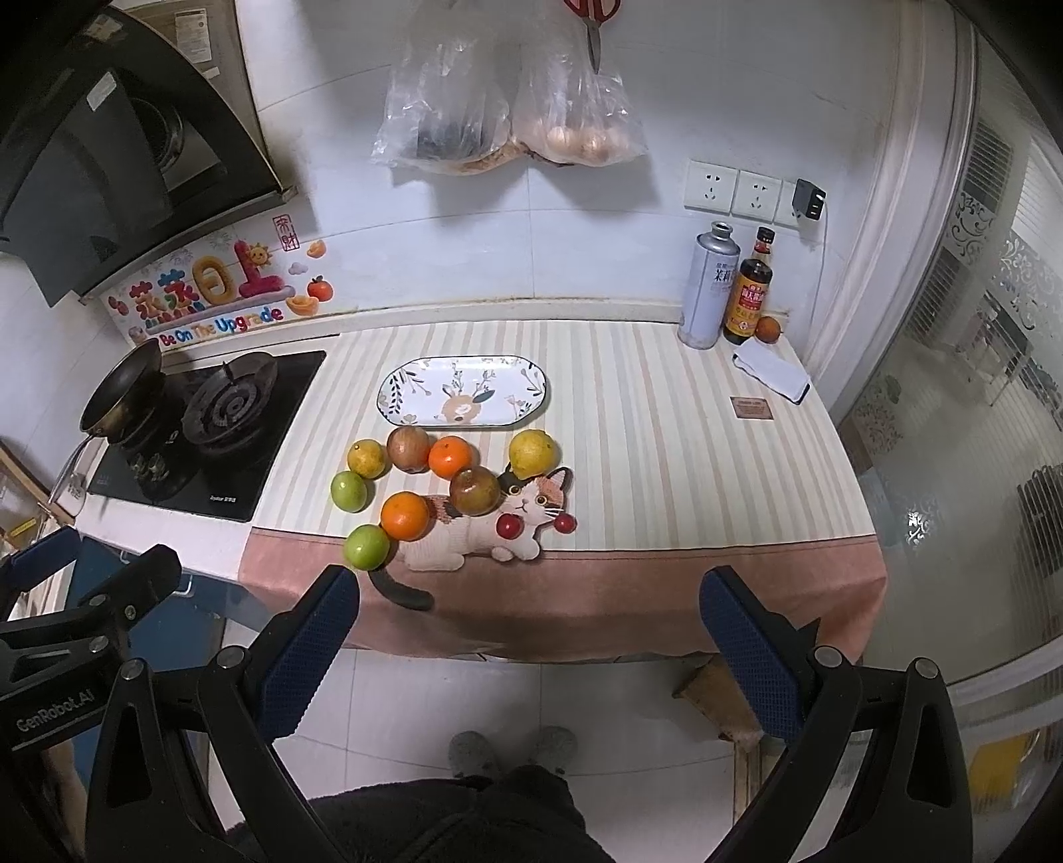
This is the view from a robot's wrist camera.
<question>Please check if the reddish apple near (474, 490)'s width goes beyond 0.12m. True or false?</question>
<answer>False</answer>
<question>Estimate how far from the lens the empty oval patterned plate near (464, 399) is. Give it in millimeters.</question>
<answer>660mm</answer>
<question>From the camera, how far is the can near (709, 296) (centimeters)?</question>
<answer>62.9cm</answer>
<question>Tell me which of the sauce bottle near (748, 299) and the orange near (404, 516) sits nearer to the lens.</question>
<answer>The orange</answer>
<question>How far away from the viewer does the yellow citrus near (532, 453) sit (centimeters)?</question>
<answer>53.4cm</answer>
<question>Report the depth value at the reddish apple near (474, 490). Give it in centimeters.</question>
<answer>50.3cm</answer>
